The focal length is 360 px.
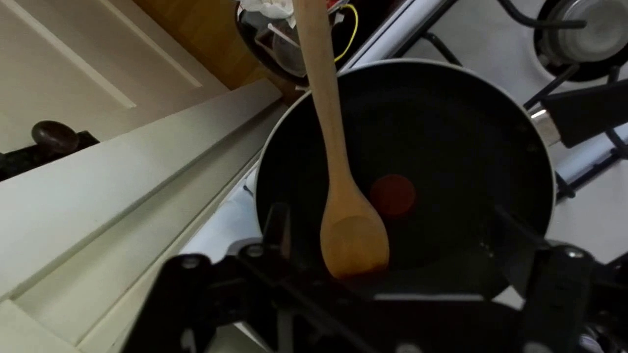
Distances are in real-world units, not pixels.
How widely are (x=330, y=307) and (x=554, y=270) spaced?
0.211 feet

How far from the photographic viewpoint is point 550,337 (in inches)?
2.85

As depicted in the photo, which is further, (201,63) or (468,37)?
(201,63)

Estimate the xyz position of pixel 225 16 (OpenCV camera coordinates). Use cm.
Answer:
(-30.6, -54.0, 120.7)

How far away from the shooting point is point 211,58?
1265 millimetres

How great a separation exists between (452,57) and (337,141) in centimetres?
12.7

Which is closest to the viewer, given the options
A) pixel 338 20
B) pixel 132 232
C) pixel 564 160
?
pixel 564 160

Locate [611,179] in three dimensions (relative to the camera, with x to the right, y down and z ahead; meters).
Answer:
(0.300, 0.001, 0.368)

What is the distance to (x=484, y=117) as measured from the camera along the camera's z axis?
308mm

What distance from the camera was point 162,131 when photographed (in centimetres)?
58.0

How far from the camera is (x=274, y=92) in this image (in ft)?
3.945

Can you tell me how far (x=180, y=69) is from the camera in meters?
1.136

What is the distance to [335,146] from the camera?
0.305 m

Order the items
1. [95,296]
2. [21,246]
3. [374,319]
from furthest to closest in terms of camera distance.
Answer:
1. [95,296]
2. [21,246]
3. [374,319]

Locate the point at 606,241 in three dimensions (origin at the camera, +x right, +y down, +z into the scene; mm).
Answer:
(315, 69, 392)

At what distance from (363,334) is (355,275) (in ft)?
1.089

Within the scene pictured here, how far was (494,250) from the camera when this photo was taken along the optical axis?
0.149 metres

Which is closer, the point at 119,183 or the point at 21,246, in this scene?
the point at 21,246

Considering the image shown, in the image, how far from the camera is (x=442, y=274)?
0.383 meters

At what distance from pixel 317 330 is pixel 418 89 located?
0.880ft

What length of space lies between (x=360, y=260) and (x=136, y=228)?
0.887 feet

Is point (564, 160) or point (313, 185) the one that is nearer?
point (313, 185)

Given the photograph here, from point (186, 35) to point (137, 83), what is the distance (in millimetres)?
433
